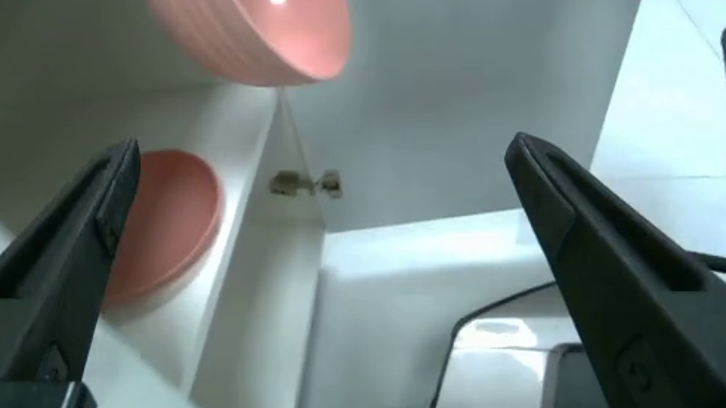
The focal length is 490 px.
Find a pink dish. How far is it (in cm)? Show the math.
Location: (170, 228)
Opposite edges: (152, 296), (189, 154)
Apparent size = sqrt((189 - 152)^2 + (296 - 154)^2) = 147 px
Real size ≈ 14.1 cm
Distance = focal length * real size / apparent size = 490 * 14.1 / 147 = 47.0 cm
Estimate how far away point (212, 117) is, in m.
0.589
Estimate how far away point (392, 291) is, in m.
0.842
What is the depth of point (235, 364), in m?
0.674
